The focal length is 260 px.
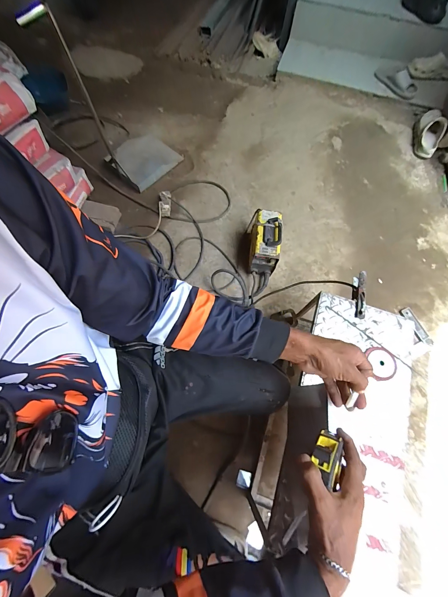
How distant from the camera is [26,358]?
0.683 ft

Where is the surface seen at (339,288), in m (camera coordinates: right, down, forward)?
(0.507, -0.043, 1.137)

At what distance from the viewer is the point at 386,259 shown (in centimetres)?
120.7

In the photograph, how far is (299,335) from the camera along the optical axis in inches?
15.82

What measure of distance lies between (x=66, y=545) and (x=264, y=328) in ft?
1.446

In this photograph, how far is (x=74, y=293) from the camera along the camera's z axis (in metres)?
0.246

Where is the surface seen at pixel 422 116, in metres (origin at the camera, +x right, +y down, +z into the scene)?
(1.156, -1.059, 1.508)

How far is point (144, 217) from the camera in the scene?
1.211m

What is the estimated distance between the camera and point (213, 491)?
86.7 cm

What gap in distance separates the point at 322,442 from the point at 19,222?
0.448 meters

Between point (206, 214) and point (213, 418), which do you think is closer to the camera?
point (213, 418)

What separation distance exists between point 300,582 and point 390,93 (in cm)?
225.6

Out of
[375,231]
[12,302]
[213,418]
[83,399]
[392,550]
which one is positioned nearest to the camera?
[12,302]

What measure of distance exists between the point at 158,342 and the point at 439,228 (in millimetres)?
1555

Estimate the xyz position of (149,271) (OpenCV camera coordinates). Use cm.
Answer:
(-10.3, -3.7, 35.6)

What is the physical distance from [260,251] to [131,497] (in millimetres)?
829

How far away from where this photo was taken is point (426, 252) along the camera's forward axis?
1.238 metres

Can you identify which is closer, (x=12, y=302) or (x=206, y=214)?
(x=12, y=302)

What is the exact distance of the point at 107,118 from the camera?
1303mm

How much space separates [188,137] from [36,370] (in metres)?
1.382

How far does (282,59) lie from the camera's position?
5.073ft

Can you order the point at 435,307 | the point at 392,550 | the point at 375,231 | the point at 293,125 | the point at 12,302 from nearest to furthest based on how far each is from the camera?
the point at 12,302
the point at 392,550
the point at 435,307
the point at 375,231
the point at 293,125

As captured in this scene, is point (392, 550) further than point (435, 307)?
No
